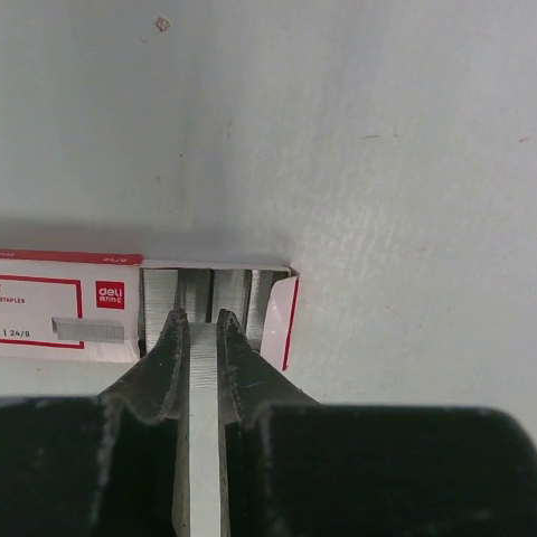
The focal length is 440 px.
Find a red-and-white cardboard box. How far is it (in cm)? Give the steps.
Pixel: (21, 299)
Opposite edges: (116, 362), (123, 256)
Size in pixels = √((123 - 116)² + (362 - 256)²) = 106 px
Physical size ≈ 3.8 cm
Distance = focal length · physical size / size in pixels = 440 · 3.8 / 106 = 15.8 cm
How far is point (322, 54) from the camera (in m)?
0.13
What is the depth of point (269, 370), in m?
0.09
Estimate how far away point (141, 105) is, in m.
0.14
